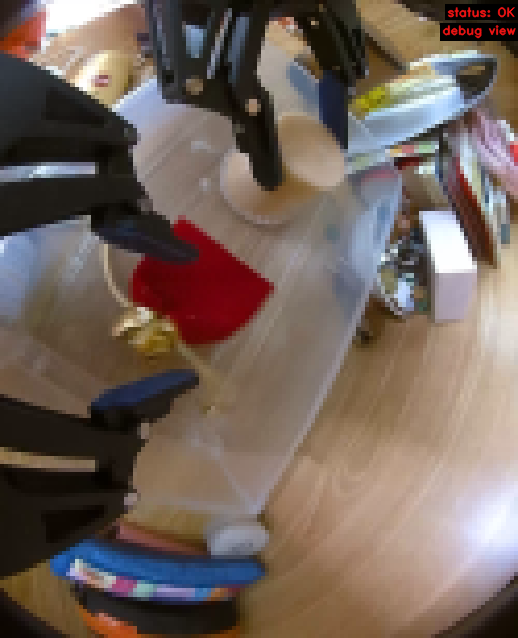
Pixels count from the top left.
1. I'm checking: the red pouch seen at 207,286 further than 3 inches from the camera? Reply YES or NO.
YES
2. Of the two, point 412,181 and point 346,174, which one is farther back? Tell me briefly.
Between point 412,181 and point 346,174, the more distant from the lens is point 346,174.
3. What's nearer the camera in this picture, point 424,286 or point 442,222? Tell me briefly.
The nearer to the camera, of point 424,286 and point 442,222, is point 442,222.
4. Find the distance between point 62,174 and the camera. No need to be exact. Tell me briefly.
Along the camera's viewing axis, point 62,174 is 4 inches out.
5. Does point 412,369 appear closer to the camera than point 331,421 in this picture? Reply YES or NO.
YES
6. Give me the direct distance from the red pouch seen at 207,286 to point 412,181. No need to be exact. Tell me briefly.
The red pouch seen at 207,286 and point 412,181 are 8 inches apart.
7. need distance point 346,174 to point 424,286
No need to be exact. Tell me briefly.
Measured point to point, point 346,174 and point 424,286 are 5 inches apart.
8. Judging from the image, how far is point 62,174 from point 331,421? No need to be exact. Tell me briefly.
The segment joining point 62,174 and point 331,421 has a length of 12 inches.
